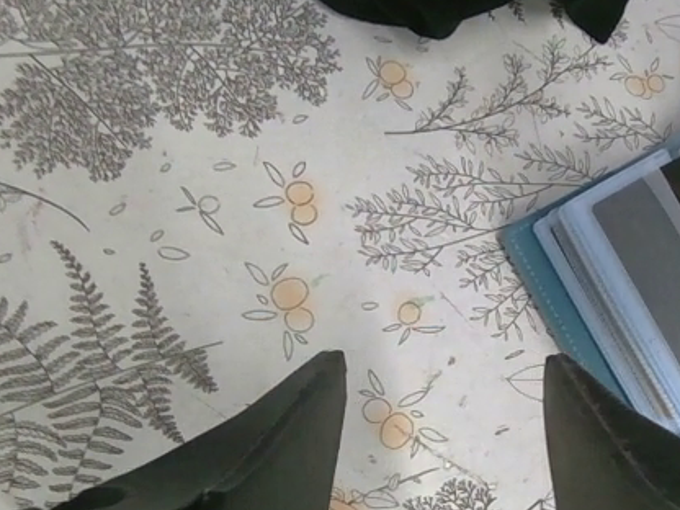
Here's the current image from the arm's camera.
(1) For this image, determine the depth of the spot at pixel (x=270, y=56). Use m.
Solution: Close to 0.271 m.
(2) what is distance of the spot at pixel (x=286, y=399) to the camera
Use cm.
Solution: Roughly 11.6 cm from the viewpoint.
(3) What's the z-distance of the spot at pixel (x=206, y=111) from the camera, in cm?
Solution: Around 26.4 cm.
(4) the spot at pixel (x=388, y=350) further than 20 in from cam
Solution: no
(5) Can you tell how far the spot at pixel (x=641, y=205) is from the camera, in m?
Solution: That's 0.249 m.
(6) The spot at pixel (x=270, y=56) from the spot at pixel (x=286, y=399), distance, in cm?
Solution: They're about 18.4 cm apart.
